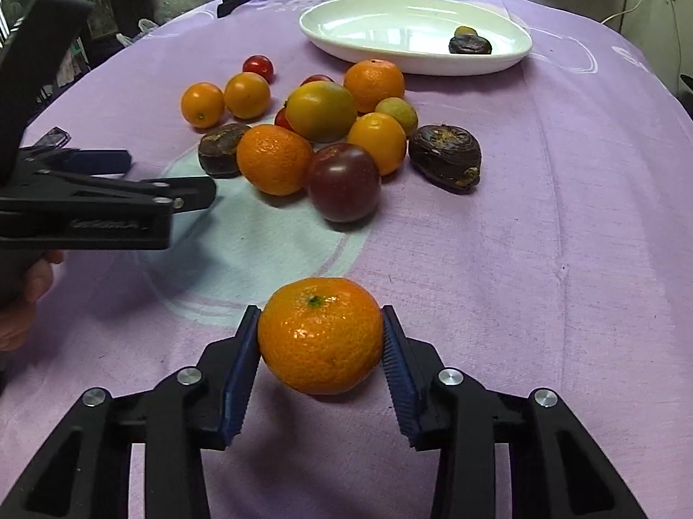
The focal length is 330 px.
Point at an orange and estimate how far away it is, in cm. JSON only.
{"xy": [320, 326], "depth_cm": 9.7}
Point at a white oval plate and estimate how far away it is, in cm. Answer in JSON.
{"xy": [407, 31], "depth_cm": 33.4}
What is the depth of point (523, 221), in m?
0.157
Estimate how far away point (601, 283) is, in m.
0.124
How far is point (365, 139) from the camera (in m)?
0.170
